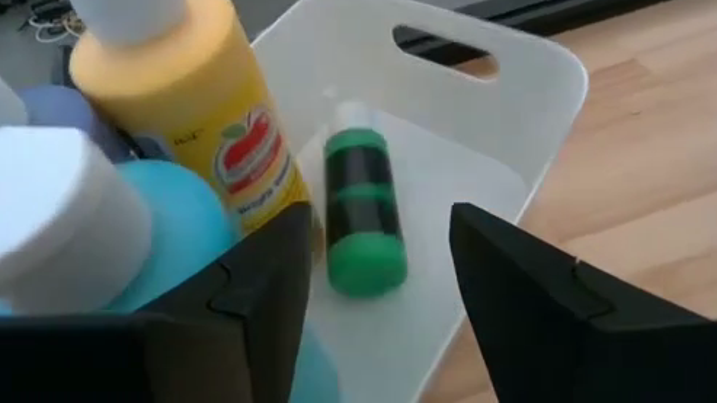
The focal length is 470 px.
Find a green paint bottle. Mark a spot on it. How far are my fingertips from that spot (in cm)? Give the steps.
Where the fingertips would meet: pixel (385, 227), depth ≈ 11.0 cm
Green paint bottle: pixel (362, 213), depth ≈ 21.0 cm
Ahead = object depth - fingertip depth = 21.0 - 11.0 = 10.0 cm
Right of the fingertips ≈ -0.1 cm
Down from the fingertips ≈ 1.1 cm
Straight-line distance = sqrt(ahead^2 + right^2 + down^2) = sqrt(10.0^2 + (-0.1)^2 + 1.1^2) = 10.1 cm
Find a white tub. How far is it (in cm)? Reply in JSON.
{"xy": [512, 98], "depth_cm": 22.2}
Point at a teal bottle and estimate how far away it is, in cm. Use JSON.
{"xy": [92, 245], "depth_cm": 7.0}
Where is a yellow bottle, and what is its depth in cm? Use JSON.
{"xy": [185, 98], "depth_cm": 12.5}
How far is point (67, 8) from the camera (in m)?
2.054
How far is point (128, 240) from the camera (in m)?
0.075
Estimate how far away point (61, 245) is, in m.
0.065
